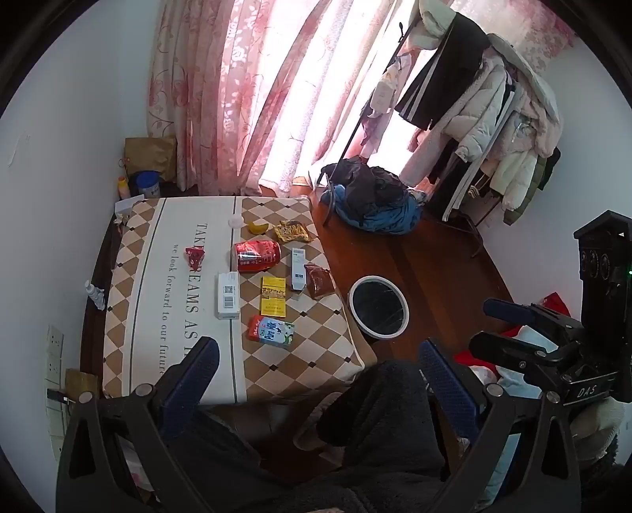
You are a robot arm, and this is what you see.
The distance between the lens and the spot at (x=379, y=275) is 1322 mm.
The distance between the lens and the spot at (x=416, y=309) is 1264 mm.
The distance between the lens and the spot at (x=355, y=248) is 1384 mm.
The distance between the lens and the spot at (x=159, y=162) is 1004 mm.
The distance between the lens and the spot at (x=173, y=171) is 1111 mm.
The distance between the lens and the spot at (x=419, y=121) is 977 mm.
In camera coordinates, the spot at (x=310, y=131) has a depth of 1187 mm.
A straight line from the spot at (x=310, y=131) to the spot at (x=355, y=248) would be 710 mm long.
